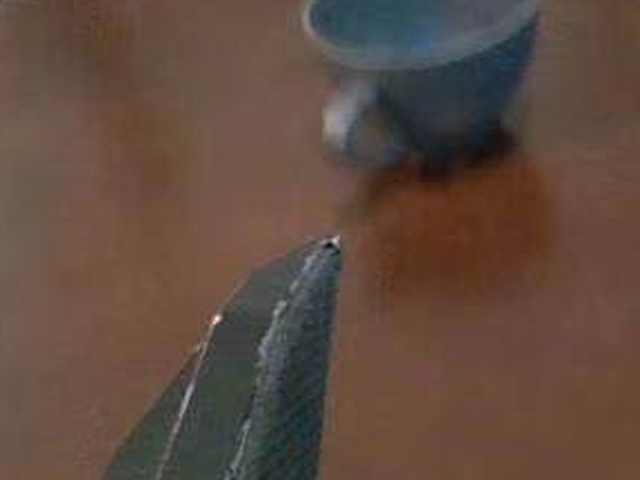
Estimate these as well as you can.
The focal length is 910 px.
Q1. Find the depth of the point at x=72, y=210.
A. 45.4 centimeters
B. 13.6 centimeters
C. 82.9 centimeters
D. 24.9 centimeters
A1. A

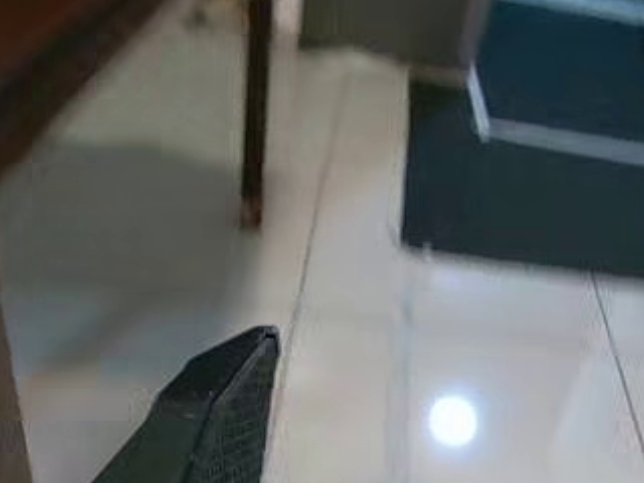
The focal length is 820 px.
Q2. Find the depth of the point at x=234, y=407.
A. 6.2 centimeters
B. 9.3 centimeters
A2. B

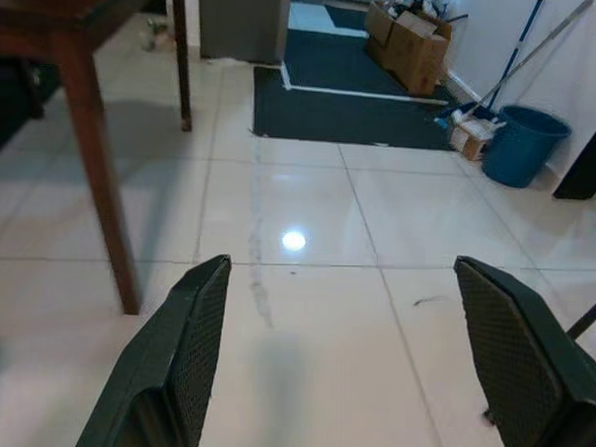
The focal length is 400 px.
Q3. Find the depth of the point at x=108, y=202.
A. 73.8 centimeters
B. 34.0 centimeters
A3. A

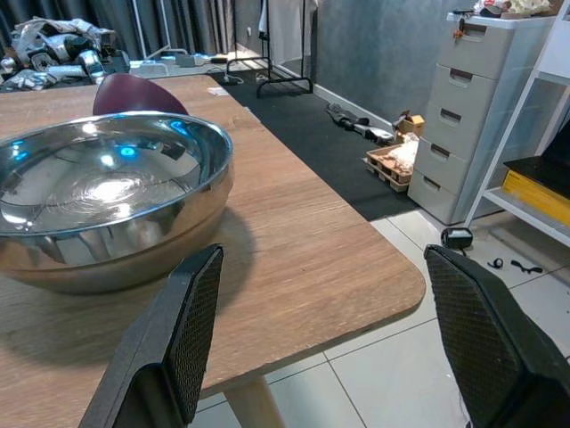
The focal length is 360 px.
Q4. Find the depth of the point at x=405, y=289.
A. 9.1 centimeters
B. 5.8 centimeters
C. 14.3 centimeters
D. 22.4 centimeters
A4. D

